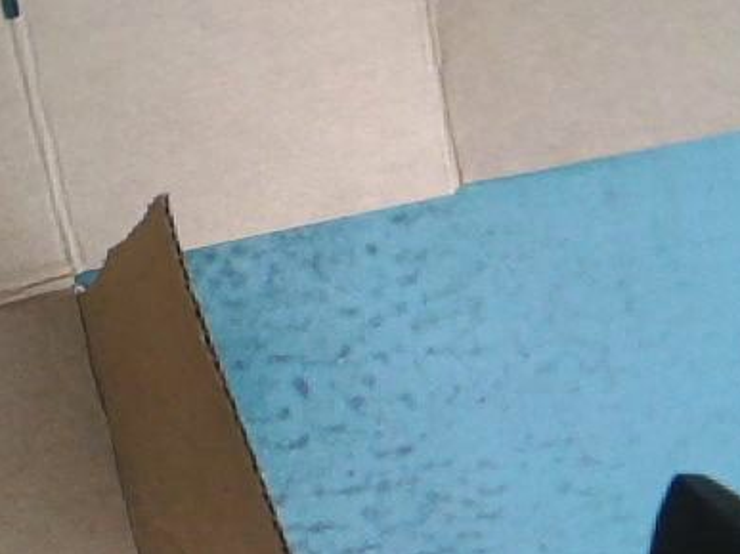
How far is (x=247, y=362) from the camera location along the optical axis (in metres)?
0.239

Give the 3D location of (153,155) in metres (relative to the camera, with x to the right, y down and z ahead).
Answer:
(-0.053, -0.030, 0.228)

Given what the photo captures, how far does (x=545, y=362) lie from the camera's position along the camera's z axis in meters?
0.271

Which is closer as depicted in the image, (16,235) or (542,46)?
(16,235)

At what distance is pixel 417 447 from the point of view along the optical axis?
256 mm

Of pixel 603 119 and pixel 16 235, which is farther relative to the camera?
pixel 603 119

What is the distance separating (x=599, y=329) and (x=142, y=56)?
5.82 inches

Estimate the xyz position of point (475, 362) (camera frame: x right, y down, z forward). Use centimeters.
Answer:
(2.9, 2.4, 26.3)

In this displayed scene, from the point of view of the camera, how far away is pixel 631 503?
0.282m

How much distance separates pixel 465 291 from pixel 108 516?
0.364 feet

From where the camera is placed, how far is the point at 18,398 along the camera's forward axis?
217mm

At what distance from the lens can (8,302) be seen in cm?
21.6

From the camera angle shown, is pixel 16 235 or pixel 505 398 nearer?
pixel 16 235

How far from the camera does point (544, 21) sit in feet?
0.878

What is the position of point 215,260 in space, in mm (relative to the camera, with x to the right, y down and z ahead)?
(-39, -4, 235)

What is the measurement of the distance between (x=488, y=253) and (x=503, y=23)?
0.063 meters

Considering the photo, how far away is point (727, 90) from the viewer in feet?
0.951

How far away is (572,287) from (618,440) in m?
0.047

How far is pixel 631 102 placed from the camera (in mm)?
278

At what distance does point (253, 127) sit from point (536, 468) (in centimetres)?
12.4

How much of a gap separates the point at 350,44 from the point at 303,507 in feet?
0.398
